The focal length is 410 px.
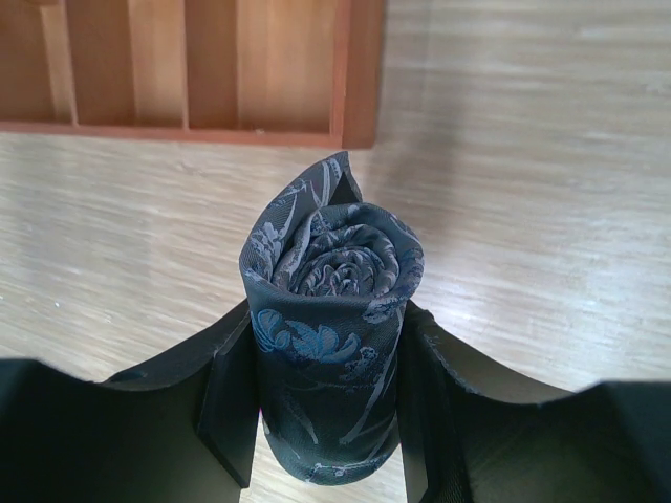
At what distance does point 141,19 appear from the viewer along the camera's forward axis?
0.856 feet

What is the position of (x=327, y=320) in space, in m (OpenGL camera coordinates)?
(-0.002, -0.016, -0.098)

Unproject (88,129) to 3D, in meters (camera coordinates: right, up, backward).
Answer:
(-0.148, 0.072, -0.242)

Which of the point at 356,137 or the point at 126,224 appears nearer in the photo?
the point at 356,137

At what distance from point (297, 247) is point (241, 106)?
158 millimetres

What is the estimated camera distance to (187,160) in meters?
0.278

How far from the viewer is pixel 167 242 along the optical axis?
0.994 ft

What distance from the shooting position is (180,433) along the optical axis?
0.198 feet

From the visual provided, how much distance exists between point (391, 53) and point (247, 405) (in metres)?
0.187

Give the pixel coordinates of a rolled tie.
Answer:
[330,272]

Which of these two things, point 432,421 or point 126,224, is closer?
point 432,421

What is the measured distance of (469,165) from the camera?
8.38 inches

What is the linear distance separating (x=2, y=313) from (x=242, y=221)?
314 millimetres

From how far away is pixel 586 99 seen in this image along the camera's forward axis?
187 millimetres

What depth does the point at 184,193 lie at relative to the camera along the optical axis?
286 mm

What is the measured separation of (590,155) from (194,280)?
25.9 centimetres

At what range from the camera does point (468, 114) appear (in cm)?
20.7

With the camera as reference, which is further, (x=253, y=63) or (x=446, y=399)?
(x=253, y=63)
